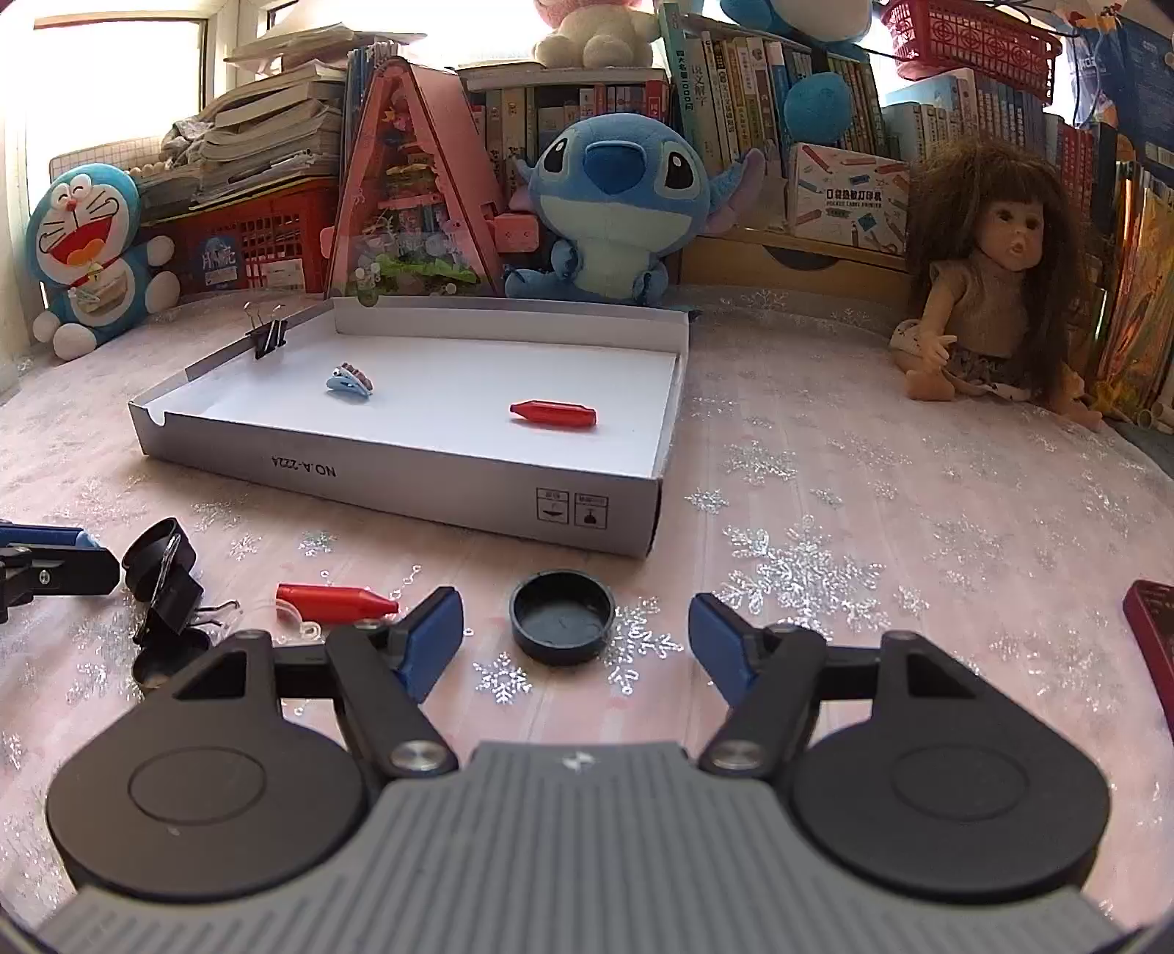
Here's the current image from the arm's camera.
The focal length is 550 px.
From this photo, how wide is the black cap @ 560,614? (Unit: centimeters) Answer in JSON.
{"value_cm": 3.3}
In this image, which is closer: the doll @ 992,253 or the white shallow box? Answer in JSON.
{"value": "white shallow box"}
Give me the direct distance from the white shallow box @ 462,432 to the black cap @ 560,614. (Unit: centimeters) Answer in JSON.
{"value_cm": 13.9}
